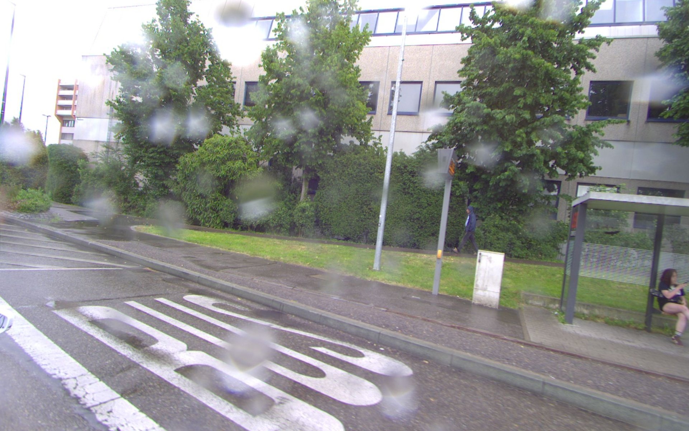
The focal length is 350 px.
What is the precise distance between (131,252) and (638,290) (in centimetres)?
1284

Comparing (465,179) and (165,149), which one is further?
(165,149)

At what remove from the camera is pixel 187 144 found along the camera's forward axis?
19.5m

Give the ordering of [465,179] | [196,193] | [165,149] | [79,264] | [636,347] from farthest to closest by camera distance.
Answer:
[165,149], [196,193], [465,179], [79,264], [636,347]

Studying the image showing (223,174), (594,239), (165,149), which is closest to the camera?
(594,239)

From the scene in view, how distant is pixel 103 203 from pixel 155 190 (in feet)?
11.1

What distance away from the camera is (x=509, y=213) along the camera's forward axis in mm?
14507

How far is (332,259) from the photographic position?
441 inches

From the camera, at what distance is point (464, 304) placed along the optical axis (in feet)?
25.5

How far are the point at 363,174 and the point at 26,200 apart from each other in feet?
42.8

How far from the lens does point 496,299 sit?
7.65m

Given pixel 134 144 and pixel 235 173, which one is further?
pixel 134 144

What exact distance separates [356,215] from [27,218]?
40.3 ft

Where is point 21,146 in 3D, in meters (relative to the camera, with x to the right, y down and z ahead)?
(-13.40, -3.14, 14.62)

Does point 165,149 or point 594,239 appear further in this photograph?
point 165,149

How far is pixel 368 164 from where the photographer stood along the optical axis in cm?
1545

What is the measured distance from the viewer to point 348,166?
15735 millimetres

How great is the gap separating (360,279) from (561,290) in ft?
16.9

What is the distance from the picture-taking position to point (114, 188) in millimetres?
21160

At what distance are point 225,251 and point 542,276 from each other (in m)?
9.43

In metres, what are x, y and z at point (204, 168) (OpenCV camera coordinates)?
(-6.91, -2.64, 17.29)

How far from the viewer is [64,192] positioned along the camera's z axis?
80.3 ft

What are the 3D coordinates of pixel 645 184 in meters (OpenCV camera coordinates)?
(13.50, -1.76, 15.96)
